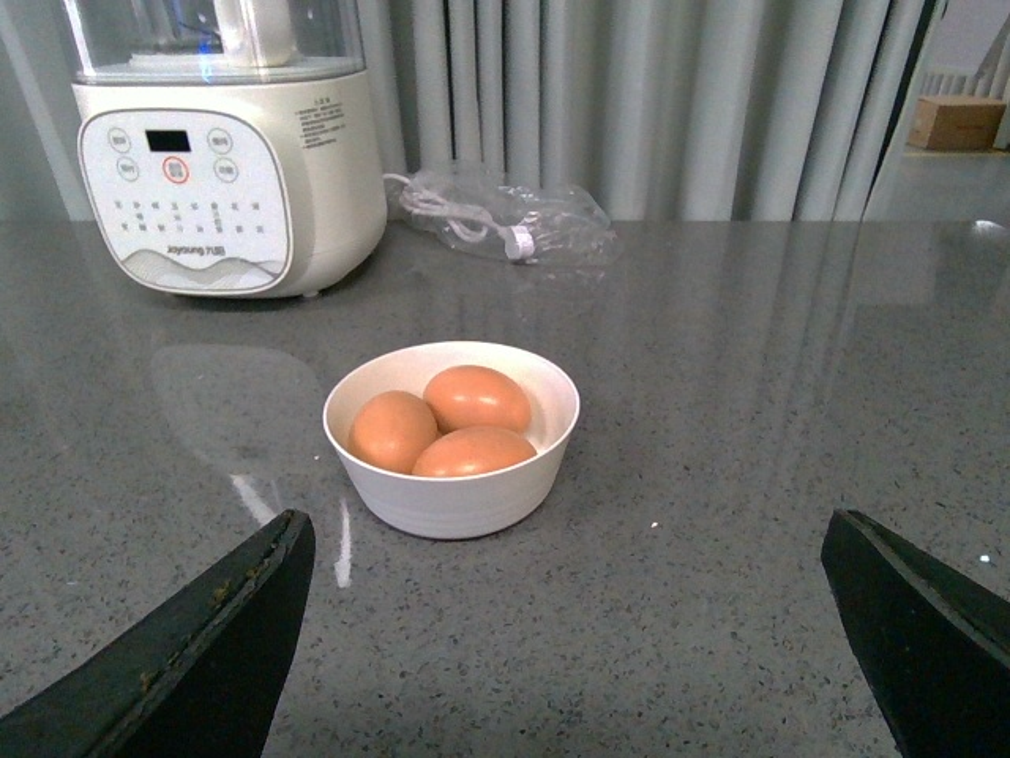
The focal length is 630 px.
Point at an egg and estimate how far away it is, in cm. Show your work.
Pixel: (467, 395)
Edge pixels: (425, 398), (527, 398)
Span in the image = 527 - 425 = 102 px
Real span: about 5.1 cm
Depth = focal length * real span / span in the image = 630 * 5.1 / 102 = 31.5 cm
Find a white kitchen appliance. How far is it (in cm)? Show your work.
Pixel: (229, 149)
Edge pixels: (79, 158), (373, 128)
Span in the image = sqrt((373 - 79)^2 + (158 - 128)^2) = 296 px
Real span: about 21.4 cm
Depth = focal length * real span / span in the image = 630 * 21.4 / 296 = 45.5 cm
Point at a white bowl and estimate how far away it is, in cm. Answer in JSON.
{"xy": [464, 506], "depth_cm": 25.8}
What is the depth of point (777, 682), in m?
0.218
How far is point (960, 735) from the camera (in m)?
0.073
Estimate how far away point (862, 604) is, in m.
0.090
